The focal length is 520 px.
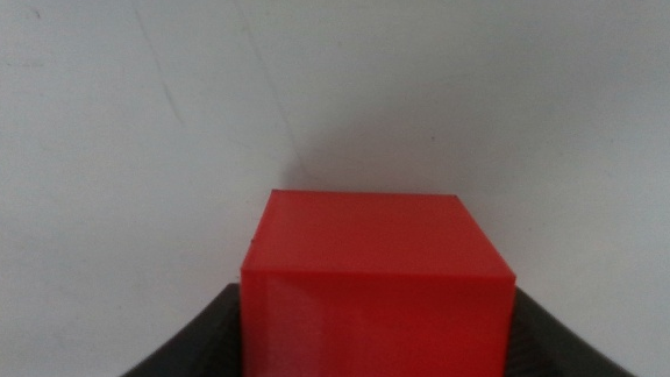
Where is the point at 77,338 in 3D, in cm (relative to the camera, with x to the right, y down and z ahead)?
(-6.8, 3.9, 13.8)

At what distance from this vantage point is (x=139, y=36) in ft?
0.410

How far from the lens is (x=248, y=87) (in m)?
0.129

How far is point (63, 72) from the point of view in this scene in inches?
4.94

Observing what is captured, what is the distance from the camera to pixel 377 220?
11.7 cm

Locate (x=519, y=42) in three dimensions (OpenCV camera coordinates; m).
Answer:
(0.046, -0.037, 0.133)

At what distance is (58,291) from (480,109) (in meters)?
0.118

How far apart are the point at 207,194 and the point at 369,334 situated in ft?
0.195

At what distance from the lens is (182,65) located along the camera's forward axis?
0.127 m

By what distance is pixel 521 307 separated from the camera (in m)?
0.104

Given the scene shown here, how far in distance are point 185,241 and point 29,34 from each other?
2.40 inches

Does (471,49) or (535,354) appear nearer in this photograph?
(535,354)

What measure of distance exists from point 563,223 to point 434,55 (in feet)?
0.189

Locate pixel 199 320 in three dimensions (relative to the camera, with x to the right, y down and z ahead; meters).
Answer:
(-0.025, 0.025, 0.098)

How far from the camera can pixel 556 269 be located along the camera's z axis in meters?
0.145

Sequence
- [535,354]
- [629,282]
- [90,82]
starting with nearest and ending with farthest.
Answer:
[535,354] < [90,82] < [629,282]

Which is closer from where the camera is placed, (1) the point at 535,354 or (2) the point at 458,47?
(1) the point at 535,354

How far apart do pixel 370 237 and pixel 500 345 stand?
0.104 feet

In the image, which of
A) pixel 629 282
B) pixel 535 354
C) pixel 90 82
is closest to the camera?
pixel 535 354

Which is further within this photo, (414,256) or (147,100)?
(147,100)

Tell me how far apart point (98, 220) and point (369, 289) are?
7.7 centimetres

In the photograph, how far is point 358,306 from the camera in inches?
3.69

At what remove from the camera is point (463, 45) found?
13.2 centimetres
